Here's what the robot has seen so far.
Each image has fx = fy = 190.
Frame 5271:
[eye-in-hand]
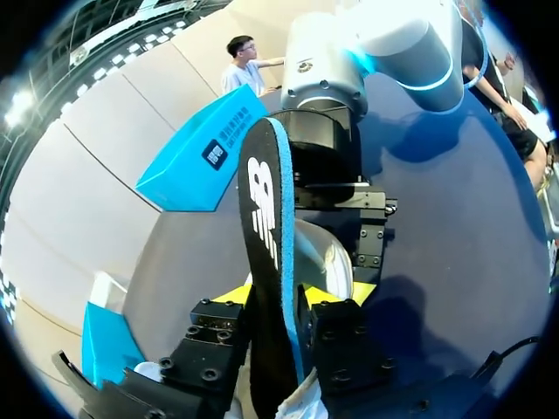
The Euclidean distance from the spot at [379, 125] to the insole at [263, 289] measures 0.350 meters.
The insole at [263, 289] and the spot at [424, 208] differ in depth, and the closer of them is the insole at [263, 289].
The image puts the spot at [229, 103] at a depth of 0.395 meters.
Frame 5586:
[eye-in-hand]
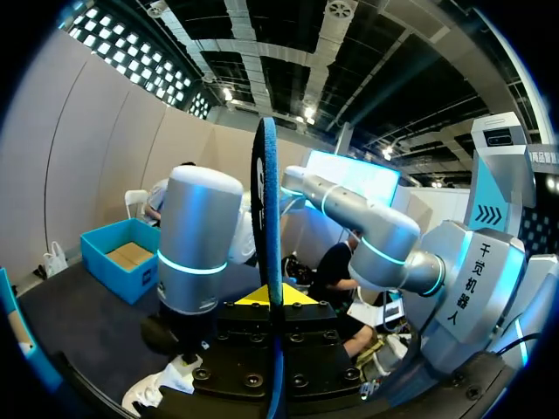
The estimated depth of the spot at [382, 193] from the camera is 1.548 meters.
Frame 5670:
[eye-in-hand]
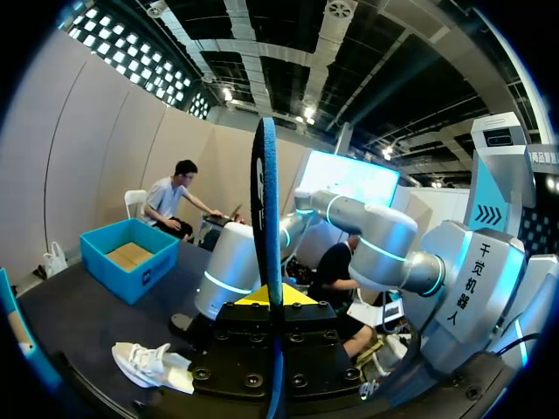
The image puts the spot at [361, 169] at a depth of 1.685 meters.
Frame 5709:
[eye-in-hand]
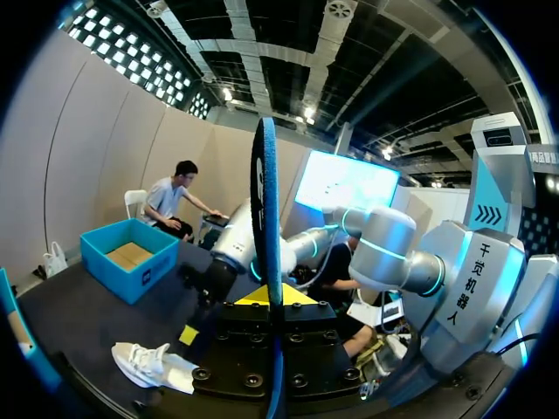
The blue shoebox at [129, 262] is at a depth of 0.598 meters.
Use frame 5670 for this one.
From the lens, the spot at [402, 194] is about 2.131 meters away.
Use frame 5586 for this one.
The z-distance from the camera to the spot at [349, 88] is 3.640 meters.
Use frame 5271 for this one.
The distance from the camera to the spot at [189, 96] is 1.663 meters.
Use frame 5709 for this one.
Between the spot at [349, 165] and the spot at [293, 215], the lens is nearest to the spot at [349, 165].
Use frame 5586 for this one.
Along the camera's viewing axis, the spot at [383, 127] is 4.514 meters out.
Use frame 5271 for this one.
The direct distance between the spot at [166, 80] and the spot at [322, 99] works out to 2.238 meters.
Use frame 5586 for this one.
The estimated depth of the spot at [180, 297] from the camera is 0.190 meters.
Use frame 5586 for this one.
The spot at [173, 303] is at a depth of 0.192 meters.
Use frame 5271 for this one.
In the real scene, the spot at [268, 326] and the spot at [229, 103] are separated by 0.471 meters, point to point.
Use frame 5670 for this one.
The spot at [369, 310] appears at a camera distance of 1.264 meters.
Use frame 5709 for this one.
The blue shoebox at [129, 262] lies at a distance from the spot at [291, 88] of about 5.551 meters.
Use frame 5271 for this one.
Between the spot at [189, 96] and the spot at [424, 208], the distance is 2.360 meters.
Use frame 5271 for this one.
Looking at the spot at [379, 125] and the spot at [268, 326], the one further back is the spot at [379, 125].
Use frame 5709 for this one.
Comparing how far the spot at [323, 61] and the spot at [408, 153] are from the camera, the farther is the spot at [408, 153].
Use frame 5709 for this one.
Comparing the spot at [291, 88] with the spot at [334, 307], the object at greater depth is the spot at [291, 88].
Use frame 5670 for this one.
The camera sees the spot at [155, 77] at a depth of 2.978 meters.
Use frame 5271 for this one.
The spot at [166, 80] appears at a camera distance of 1.366 meters.
